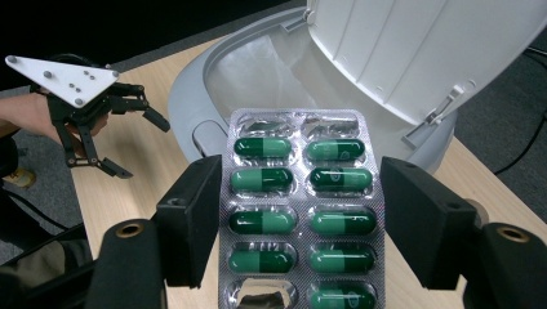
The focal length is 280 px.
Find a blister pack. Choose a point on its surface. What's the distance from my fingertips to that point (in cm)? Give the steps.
Where the fingertips would meet: pixel (295, 170), depth ~ 11.2 cm
Blister pack: pixel (301, 228), depth ~ 8.2 cm
Ahead = object depth - fingertip depth = 8.2 - 11.2 = -3.0 cm
Right of the fingertips ~ -0.1 cm
Down from the fingertips ~ 1.5 cm
Straight-line distance = sqrt(ahead**2 + right**2 + down**2) = sqrt((-3.0)**2 + (-0.1)**2 + 1.5**2) = 3.4 cm
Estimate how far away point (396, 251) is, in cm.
39.4
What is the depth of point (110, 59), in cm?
127.0
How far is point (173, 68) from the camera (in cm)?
56.2
